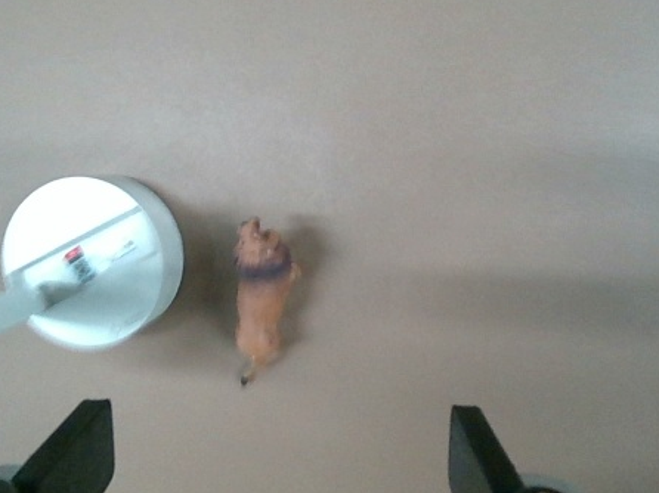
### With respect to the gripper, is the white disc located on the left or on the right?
Left

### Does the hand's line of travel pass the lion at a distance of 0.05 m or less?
Yep

